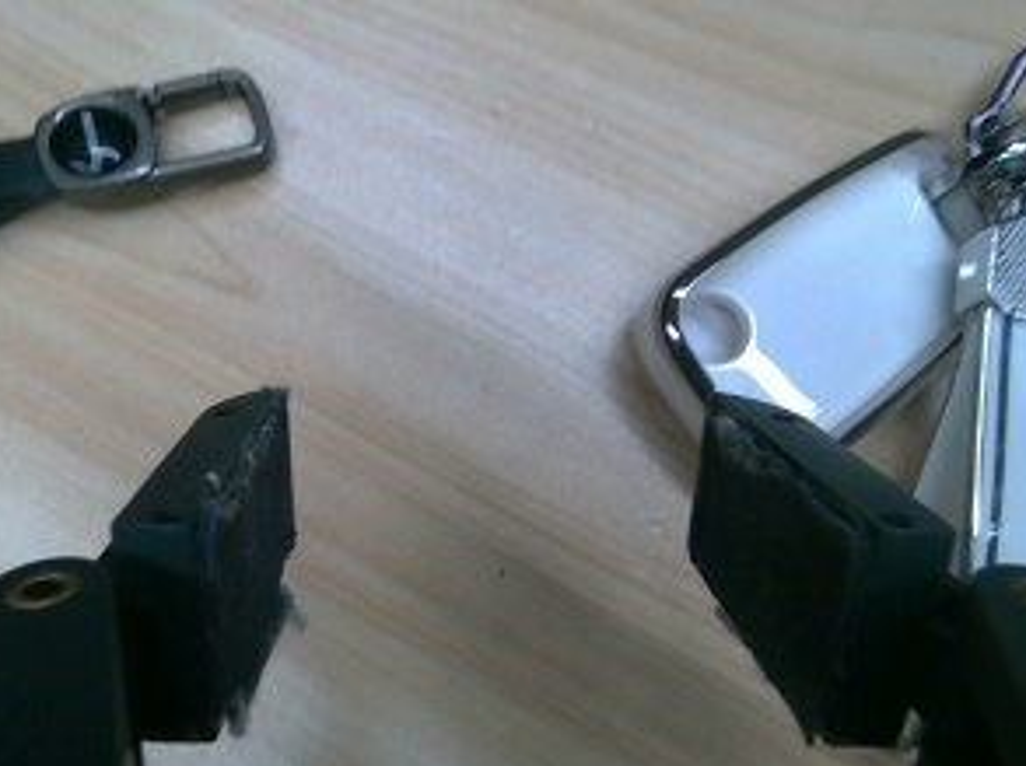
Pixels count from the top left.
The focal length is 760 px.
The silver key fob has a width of 4.0 centimetres.
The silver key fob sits 13.0 centimetres from the camera.
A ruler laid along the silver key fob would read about 5.9 centimetres.
